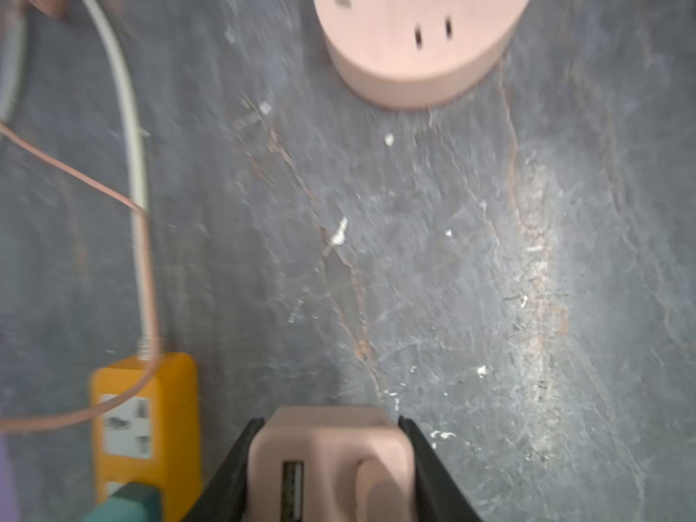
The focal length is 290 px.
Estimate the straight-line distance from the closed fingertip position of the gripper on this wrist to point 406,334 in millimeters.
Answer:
82

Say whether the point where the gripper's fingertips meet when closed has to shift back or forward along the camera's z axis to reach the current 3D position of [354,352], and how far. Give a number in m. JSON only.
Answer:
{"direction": "forward", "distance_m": 0.076}

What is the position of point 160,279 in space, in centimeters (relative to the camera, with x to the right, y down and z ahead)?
(-12.7, 1.2, 18.9)

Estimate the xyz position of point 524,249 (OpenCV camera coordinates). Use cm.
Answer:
(9.0, -0.5, 15.4)

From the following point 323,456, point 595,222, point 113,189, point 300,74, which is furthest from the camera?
point 113,189

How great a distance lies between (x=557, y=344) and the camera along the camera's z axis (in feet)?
0.502

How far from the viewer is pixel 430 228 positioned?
161 millimetres

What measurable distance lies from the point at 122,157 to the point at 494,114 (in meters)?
0.232

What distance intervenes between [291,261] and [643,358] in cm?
18.3

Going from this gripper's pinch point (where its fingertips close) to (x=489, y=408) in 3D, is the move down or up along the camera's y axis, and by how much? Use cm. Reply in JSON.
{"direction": "down", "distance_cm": 2.1}

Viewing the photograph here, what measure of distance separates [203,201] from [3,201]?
0.174 meters

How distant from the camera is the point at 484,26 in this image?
0.419 ft

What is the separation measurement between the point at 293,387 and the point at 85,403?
164 mm

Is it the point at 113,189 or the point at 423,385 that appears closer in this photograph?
the point at 423,385

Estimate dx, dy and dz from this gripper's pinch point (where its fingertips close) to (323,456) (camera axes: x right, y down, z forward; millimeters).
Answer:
(0, -8, -23)

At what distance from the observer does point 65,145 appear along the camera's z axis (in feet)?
0.651

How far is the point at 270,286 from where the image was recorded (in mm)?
176

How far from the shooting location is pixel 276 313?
176 millimetres

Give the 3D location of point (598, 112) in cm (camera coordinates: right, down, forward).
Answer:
(12.0, -6.7, 14.8)

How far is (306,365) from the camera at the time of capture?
0.571 ft

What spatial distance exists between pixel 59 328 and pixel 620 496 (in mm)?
359

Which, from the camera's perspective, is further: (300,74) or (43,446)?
(43,446)

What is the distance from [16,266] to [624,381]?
397mm

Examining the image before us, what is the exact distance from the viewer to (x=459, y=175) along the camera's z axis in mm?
158

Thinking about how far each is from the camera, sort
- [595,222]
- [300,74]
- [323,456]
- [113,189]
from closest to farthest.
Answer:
[323,456] → [595,222] → [300,74] → [113,189]

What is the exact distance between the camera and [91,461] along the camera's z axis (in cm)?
20.3
